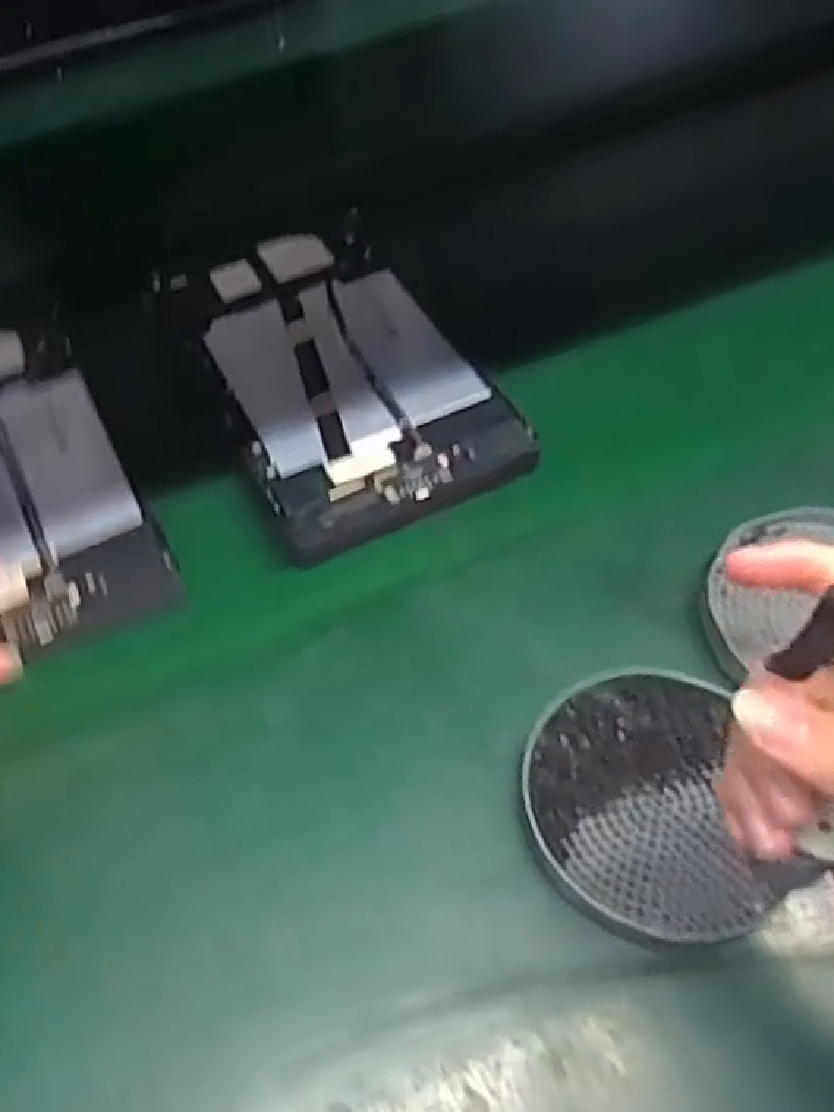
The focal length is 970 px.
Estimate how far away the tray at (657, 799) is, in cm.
41.2
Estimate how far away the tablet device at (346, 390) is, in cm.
58.3
